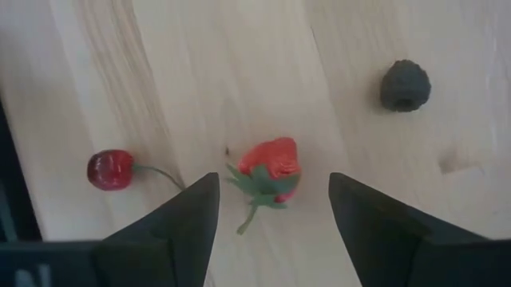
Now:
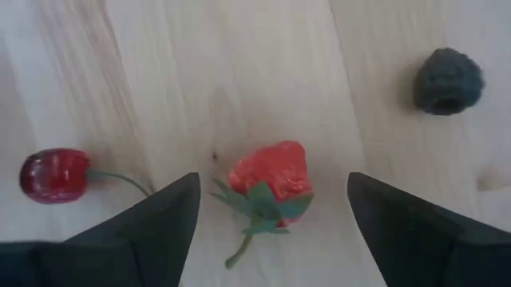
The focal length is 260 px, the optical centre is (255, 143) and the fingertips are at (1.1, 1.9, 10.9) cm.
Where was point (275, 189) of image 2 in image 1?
[272, 171]
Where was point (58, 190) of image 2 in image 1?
[114, 181]
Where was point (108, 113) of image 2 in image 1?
[146, 122]
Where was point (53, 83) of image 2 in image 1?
[104, 101]
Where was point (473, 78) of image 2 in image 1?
[421, 83]
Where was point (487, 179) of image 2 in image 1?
[448, 162]
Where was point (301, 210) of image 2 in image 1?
[293, 185]
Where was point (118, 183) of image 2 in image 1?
[154, 174]
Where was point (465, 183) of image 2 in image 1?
[429, 166]
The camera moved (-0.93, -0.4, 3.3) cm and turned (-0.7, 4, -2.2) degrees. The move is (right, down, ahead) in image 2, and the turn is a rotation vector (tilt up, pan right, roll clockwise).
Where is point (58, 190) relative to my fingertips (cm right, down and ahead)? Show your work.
Same point in image 1: (114, 181)
Lens distortion: small
Without the rotation = (114, 181) rotated by (0.7, -4, 2.2) degrees = (88, 173)
Shift in x = 88 - 58 = 30 px
Pixels from centre = 88 - 255 = -167 px
Depth = (focal length · move right - pixels from centre · move ahead) / shift = (260 · (-0.93) - (-167) · 3.3) / 30 = (-241.8 - (-551.1)) / 30 = 309.3 / 30 = 10.3 cm
Right of the camera = (x - centre x) · depth / focal length = (58 - 255) · 10.3 / 260 = -7.8 cm
Down from the camera = (y - centre y) · depth / focal length = (190 - 143) · 10.3 / 260 = 1.9 cm
Offset = (right, down, depth) - fingertips = (-7.8, 1.9, 10.3) - (1.1, 1.9, 10.9) = (-8.9, 0.0, -0.6) cm
Is that point where the fingertips would close? no
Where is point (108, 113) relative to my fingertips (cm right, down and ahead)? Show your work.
Same point in image 1: (146, 122)
Lens distortion: small
Without the rotation = (146, 122) rotated by (0.7, -4, 2.2) degrees = (125, 113)
Shift in x = 125 - 108 = 17 px
Pixels from centre = 125 - 255 = -130 px
Depth = (focal length · move right - pixels from centre · move ahead) / shift = (260 · (-0.93) - (-130) · 3.3) / 17 = (-241.8 - (-429)) / 17 = 187.2 / 17 = 11.0 cm
Right of the camera = (x - centre x) · depth / focal length = (108 - 255) · 11.0 / 260 = -6.2 cm
Down from the camera = (y - centre y) · depth / focal length = (113 - 143) · 11.0 / 260 = -1.3 cm
Offset = (right, down, depth) - fingertips = (-6.2, -1.3, 11.0) - (1.1, 1.9, 10.9) = (-7.3, -3.2, 0.1) cm
Is that point where the fingertips would close? no
